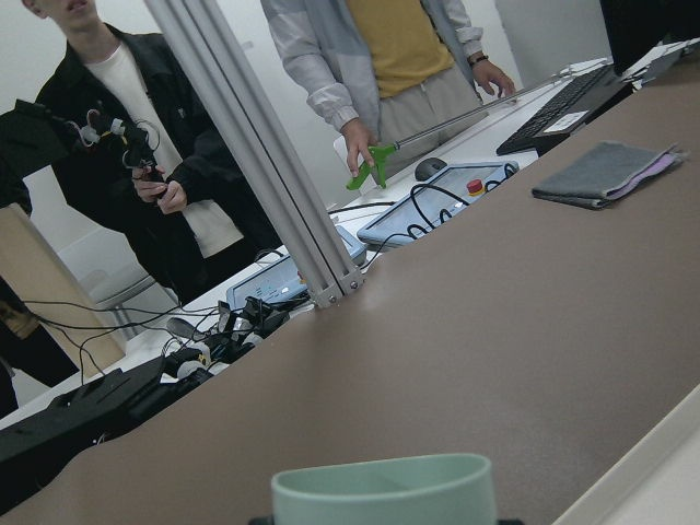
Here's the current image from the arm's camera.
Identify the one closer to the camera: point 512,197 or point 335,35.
Point 512,197.
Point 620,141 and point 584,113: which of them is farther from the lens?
Point 584,113.
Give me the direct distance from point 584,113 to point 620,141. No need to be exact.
~318 mm.
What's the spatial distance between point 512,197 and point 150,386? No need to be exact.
~530 mm.
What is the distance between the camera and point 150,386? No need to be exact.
~636 mm.
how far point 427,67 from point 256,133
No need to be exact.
~1018 mm.
